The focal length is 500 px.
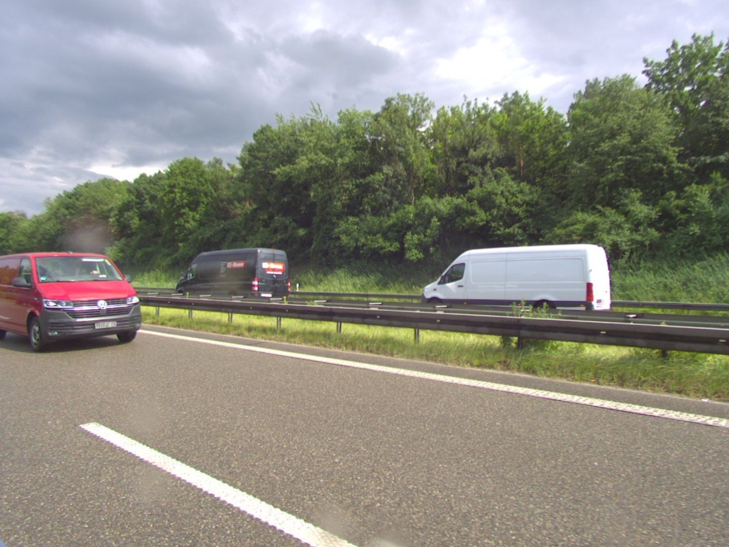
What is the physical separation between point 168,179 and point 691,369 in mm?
72074

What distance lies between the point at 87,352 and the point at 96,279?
2617mm

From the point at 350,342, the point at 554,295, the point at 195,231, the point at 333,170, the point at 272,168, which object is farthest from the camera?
the point at 195,231

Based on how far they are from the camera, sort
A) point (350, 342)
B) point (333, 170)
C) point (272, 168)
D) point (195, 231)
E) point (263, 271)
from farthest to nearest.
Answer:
point (195, 231), point (272, 168), point (333, 170), point (263, 271), point (350, 342)

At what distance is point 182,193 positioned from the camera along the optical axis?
7014 centimetres

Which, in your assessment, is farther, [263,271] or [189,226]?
[189,226]

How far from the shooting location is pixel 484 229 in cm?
3887

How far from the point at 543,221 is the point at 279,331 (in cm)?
2960

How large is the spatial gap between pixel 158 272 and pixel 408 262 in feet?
138

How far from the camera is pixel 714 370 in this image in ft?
20.0

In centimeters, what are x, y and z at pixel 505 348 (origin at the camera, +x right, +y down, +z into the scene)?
(226, 117, 814)

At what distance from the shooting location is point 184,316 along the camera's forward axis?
17.1m

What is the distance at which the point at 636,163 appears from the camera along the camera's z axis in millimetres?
39511

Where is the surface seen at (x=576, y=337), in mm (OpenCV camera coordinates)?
(2961, 872, 7055)

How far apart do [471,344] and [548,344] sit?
1.54 metres

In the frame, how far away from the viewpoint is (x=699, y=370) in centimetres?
616

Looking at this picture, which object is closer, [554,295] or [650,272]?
[650,272]

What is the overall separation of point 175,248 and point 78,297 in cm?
6398

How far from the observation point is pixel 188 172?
2697 inches

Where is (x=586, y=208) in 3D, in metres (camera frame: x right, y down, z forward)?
(15.13, -4.34, 34.44)

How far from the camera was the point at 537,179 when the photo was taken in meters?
43.6

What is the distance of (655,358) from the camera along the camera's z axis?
6655 millimetres

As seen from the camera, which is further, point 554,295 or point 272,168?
point 272,168
